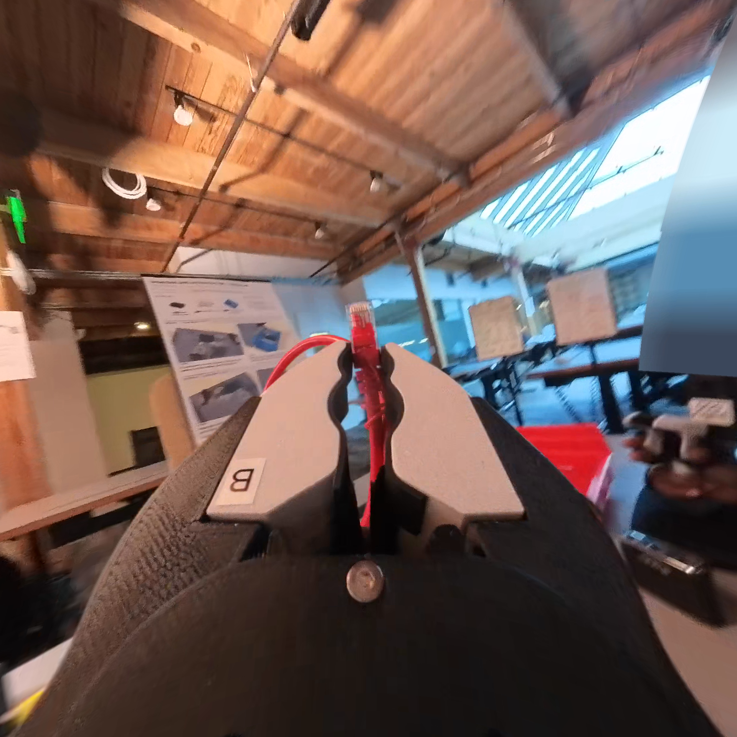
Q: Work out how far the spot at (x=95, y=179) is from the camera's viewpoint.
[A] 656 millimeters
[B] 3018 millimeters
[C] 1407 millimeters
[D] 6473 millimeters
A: B
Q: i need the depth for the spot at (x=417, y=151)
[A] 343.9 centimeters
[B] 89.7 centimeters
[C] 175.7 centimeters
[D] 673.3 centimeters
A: A
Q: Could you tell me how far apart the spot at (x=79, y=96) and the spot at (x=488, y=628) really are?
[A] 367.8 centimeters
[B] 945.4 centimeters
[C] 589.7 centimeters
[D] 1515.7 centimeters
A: A
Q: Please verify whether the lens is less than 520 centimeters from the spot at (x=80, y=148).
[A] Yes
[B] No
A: A
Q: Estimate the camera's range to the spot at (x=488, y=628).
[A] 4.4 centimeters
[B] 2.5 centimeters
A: A
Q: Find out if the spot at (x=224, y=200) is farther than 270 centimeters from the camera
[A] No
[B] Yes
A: B
